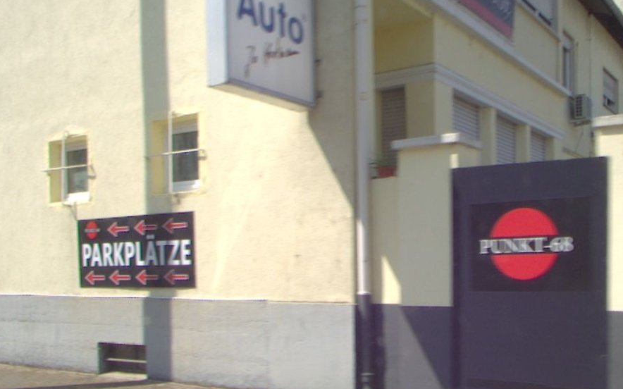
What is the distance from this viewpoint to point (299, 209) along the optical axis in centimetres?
683

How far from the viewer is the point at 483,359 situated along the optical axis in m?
5.54

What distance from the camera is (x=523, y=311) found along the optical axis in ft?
17.6

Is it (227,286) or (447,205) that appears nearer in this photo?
(447,205)

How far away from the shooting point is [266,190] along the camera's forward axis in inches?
279

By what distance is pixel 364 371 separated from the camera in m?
6.26

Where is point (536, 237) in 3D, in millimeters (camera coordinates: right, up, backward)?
(1774, -316, -5343)

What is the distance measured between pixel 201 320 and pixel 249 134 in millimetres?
1989

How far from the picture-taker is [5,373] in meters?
8.76

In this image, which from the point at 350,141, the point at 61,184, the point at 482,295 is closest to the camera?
the point at 482,295

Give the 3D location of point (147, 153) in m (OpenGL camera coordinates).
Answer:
(-1.86, 0.43, -8.15)

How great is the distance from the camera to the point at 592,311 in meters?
5.05

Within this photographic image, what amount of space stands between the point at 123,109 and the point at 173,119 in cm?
83

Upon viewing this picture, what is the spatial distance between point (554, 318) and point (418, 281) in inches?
49.4

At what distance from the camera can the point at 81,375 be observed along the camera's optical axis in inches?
333

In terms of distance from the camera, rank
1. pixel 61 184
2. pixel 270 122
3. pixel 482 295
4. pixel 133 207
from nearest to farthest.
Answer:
1. pixel 482 295
2. pixel 270 122
3. pixel 133 207
4. pixel 61 184

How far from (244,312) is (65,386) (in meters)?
2.33

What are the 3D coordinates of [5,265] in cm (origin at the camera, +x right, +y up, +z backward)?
(-415, -94, -970)

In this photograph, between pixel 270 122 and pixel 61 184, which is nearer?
pixel 270 122

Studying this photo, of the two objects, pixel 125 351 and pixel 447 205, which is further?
pixel 125 351

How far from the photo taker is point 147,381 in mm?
7757

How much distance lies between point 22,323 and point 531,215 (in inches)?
276

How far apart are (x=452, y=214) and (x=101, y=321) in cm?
472
